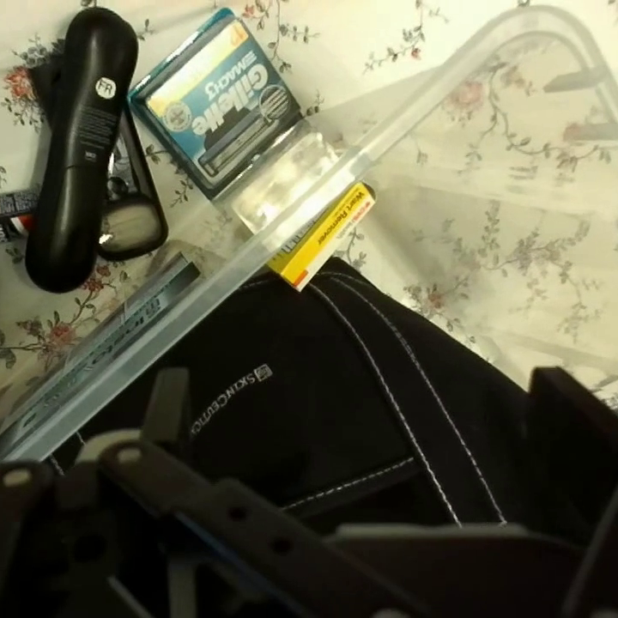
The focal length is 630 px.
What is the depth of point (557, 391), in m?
0.143
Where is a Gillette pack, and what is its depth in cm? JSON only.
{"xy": [221, 102], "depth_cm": 45.5}
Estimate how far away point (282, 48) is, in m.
0.487
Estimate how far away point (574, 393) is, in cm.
13.9
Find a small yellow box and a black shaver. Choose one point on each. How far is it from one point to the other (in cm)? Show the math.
Small yellow box: pixel (323, 237), depth ≈ 46.4 cm
Black shaver: pixel (81, 154), depth ≈ 43.1 cm
Difference in the image plane ≈ 17.8 cm
Depth difference = 46.4 - 43.1 = 3.3 cm
Straight-line distance = √(difference in the image plane² + depth difference²) = √(17.8² + 3.3²) = 18.1 cm
